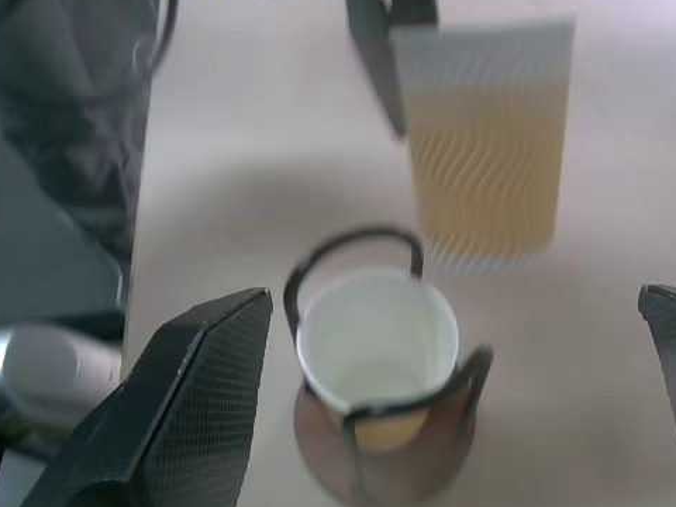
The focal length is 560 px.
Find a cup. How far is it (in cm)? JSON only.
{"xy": [485, 92], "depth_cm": 18.9}
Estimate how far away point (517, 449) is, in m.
0.31
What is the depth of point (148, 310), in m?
0.36
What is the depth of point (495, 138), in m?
0.20
